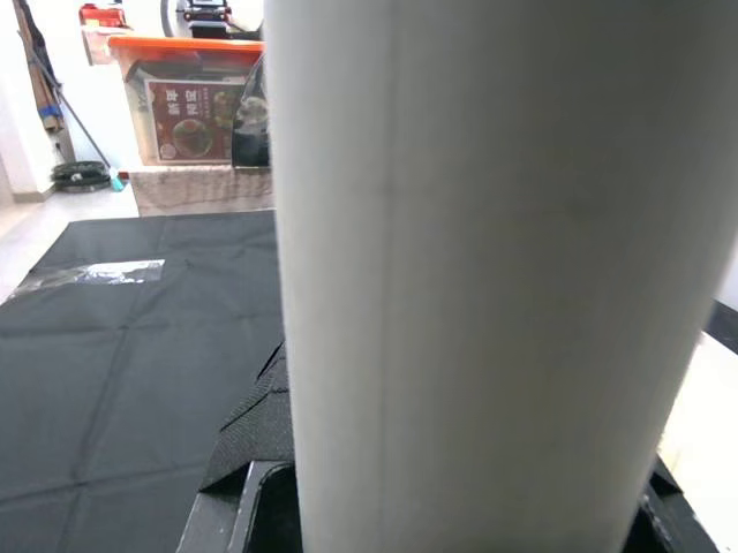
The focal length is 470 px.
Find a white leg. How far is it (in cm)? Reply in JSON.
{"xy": [484, 264], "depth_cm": 4.5}
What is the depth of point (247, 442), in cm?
6.9
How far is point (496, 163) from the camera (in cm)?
4.1
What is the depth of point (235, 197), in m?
1.20
